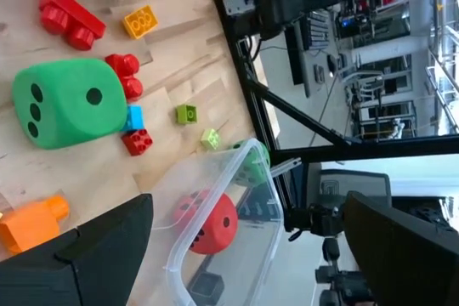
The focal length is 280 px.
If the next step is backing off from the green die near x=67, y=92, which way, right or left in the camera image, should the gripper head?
right
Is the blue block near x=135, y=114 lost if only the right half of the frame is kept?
yes
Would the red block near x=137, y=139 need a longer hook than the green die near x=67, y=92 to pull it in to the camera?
yes
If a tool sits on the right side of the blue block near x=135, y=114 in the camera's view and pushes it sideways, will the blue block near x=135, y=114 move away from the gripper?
yes
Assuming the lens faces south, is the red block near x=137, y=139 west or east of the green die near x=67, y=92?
west
